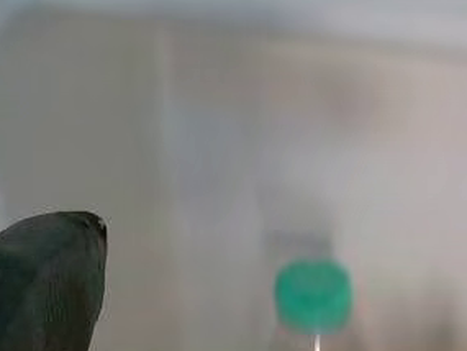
If the green cap at pixel column 313, row 289 were pushed a little toward the right edge of the frame, would it get farther from the centre?
yes
Which way should the green cap at pixel column 313, row 289 slide to reach the farther side edge of the photo, left or right?
left
